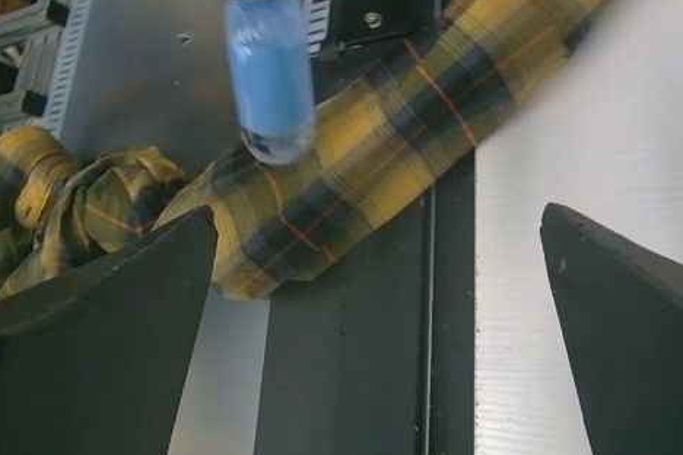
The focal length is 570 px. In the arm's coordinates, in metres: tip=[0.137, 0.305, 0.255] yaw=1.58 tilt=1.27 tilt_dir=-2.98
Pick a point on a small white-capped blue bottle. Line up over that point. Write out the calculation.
Small white-capped blue bottle: pixel (266, 25)
Spot straight below the gripper: (553, 303)
Offset right in the image ~ -0.012 m
Offset up in the image ~ 0.042 m
Image right, in the arm's axes = (cos(yaw), sin(yaw)) = (cos(1.58), sin(1.58)) = (-0.009, 1.000)
Image up, in the arm's axes = (-sin(yaw), cos(yaw)) = (-1.000, -0.009)
Move = offset right * image right + offset up * image up = -0.012 * (-0.009, 1.000) + 0.042 * (-1.000, -0.009) = (-0.042, -0.012) m
New position = tip + move = (0.137, 0.305) + (-0.042, -0.012) = (0.095, 0.293) m
Length of the move = sqrt((-0.042)**2 + (-0.012)**2) = 0.044 m
Lined up already (within 0.02 m)? 0.044 >= 0.02, so no
